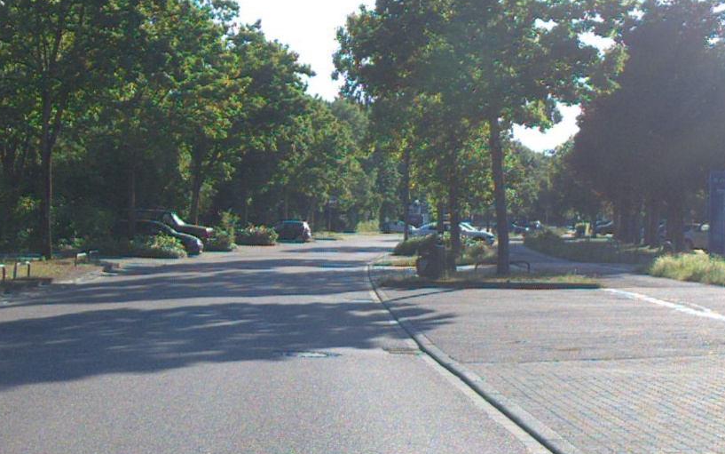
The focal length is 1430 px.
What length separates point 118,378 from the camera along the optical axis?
1409 centimetres

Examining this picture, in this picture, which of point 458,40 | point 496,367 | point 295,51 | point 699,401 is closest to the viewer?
point 699,401

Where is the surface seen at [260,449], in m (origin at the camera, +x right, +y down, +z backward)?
(-0.70, 1.45, -9.80)

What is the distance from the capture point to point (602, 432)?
1105 centimetres

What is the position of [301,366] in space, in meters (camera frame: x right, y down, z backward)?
(-0.68, 1.47, -15.86)

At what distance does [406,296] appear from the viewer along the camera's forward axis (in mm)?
30351

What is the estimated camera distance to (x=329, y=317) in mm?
24552

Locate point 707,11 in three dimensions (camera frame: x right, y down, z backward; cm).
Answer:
(1555, -922, -6532)

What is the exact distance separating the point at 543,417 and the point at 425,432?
1347mm

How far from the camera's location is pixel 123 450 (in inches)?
378

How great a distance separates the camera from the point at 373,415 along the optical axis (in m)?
11.9

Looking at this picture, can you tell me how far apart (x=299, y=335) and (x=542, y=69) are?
15.7m

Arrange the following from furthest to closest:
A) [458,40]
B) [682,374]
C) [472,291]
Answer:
[458,40] > [472,291] > [682,374]

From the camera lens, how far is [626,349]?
17.6 m

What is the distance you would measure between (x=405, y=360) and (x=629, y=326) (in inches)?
212

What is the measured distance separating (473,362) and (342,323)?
6.50 m

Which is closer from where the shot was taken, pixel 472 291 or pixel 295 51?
pixel 472 291

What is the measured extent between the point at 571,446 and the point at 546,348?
313 inches

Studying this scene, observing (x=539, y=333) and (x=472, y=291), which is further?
(x=472, y=291)

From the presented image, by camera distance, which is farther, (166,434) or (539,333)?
(539,333)

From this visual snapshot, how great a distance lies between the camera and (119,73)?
154 feet

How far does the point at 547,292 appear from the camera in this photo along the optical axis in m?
30.1

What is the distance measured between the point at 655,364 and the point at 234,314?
33.4ft
